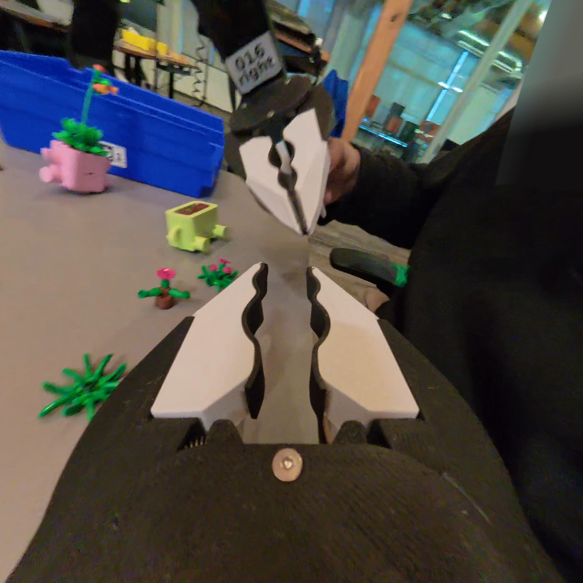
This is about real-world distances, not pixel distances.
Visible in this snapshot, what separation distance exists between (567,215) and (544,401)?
13.2 centimetres

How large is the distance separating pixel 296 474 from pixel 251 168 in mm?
181

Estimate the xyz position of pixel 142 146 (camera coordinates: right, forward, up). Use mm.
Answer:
(-221, 372, 215)

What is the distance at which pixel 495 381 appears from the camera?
184mm

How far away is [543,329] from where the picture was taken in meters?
0.173

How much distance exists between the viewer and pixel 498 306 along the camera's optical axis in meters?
0.199

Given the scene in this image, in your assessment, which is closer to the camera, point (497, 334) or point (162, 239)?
point (497, 334)

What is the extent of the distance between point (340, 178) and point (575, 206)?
0.180m

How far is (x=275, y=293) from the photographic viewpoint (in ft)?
0.999

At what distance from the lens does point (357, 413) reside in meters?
0.065

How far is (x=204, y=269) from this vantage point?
0.912 ft

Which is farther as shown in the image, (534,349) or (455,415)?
(534,349)

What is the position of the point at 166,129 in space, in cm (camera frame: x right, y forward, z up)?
(-17.9, 35.9, 23.1)

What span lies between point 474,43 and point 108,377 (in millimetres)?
6449

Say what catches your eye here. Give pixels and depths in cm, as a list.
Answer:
- black sleeve (388, 192): 31.5 cm
- bench (56, 253): 23.9 cm
- lime-green square pot (193, 225): 28.8 cm
- pink blocky pot (74, 169): 30.0 cm
- spiky green plant (82, 387): 15.5 cm
- blue ribbed plastic bin (138, 133): 36.0 cm

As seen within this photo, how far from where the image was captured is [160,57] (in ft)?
10.040

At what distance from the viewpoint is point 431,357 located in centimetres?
22.5

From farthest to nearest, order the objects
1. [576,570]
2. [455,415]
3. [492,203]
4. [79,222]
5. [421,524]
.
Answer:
1. [79,222]
2. [492,203]
3. [576,570]
4. [455,415]
5. [421,524]
